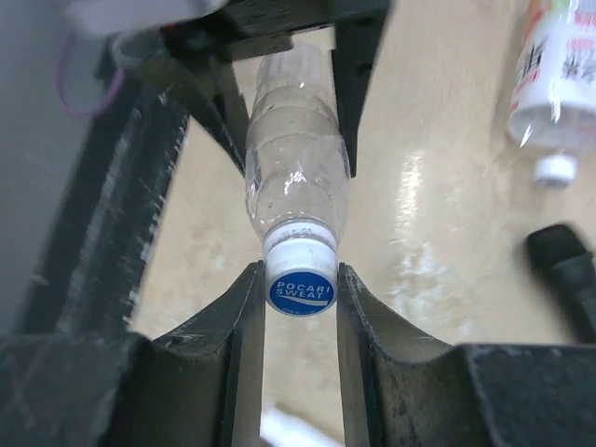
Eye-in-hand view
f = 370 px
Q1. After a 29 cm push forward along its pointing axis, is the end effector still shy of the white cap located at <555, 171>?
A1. Nope.

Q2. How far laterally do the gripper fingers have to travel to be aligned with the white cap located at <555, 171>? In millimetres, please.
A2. The arm's lateral step to align the jaws with the white cap located at <555, 171> is 210 mm to the right.

